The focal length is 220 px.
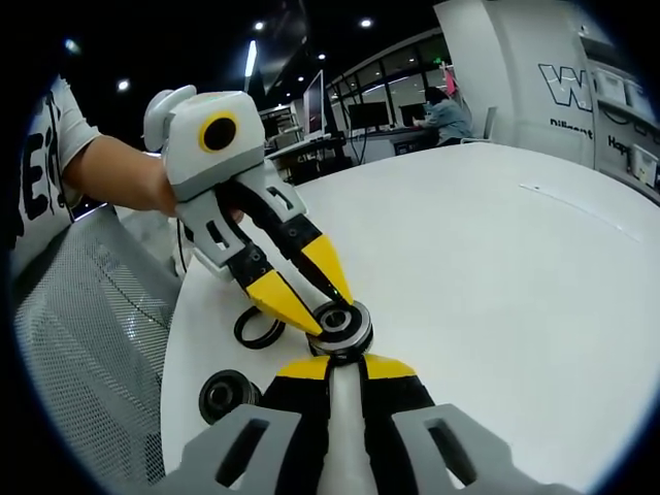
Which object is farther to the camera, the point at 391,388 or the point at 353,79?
the point at 353,79

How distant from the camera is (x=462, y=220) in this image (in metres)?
0.229

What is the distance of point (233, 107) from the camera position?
0.329 feet

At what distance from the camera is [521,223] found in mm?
193

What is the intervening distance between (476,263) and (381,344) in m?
0.111

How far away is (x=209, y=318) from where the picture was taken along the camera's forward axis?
0.596 feet

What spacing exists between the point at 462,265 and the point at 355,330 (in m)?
0.112

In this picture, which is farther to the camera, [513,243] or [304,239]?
[513,243]

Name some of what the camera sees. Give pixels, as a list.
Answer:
- dark rubber ring (241,337)

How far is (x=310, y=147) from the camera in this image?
0.678 meters

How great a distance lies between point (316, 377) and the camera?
0.085 m

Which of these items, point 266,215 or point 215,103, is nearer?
point 215,103

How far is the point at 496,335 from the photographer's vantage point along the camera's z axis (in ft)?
0.338

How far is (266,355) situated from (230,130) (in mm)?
153

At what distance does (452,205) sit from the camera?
0.267 m

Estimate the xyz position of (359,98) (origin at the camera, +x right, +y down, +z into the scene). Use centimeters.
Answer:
(39.0, -314.0, 362.8)

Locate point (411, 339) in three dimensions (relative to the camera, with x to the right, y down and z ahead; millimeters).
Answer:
(45, 54, 123)

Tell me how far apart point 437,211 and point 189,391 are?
0.325 metres
